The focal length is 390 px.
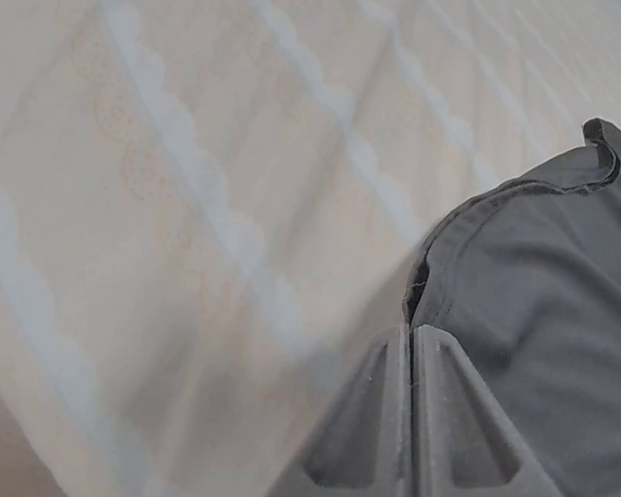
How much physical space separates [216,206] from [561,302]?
7.80 inches

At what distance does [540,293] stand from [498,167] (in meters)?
0.08

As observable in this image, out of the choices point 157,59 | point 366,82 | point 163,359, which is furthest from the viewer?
point 366,82

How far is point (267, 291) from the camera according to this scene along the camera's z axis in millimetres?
153

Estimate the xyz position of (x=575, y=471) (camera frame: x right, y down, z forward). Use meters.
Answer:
(0.126, 0.127, 0.167)

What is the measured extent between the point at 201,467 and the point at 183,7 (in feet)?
0.63

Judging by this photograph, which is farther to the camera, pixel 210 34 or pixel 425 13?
pixel 425 13

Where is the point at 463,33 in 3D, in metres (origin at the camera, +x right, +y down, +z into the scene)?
(0.115, -0.165, 0.252)

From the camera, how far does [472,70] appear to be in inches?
9.45

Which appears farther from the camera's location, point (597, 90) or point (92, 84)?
point (597, 90)

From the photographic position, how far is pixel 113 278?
134 mm

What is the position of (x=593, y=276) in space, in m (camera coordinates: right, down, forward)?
(0.184, 0.029, 0.218)

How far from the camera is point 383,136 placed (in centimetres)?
19.3

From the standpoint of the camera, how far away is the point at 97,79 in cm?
14.4

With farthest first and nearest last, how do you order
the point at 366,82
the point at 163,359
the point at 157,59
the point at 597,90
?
the point at 597,90 > the point at 366,82 > the point at 157,59 > the point at 163,359

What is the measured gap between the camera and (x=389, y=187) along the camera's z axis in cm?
18.7

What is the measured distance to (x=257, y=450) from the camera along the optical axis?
138 millimetres

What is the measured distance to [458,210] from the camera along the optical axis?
0.642ft

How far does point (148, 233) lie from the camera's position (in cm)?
14.2

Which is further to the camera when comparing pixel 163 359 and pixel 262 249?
pixel 262 249

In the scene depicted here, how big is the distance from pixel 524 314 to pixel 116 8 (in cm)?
25.3

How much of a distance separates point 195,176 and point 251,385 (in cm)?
7.9

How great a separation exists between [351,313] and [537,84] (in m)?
0.27
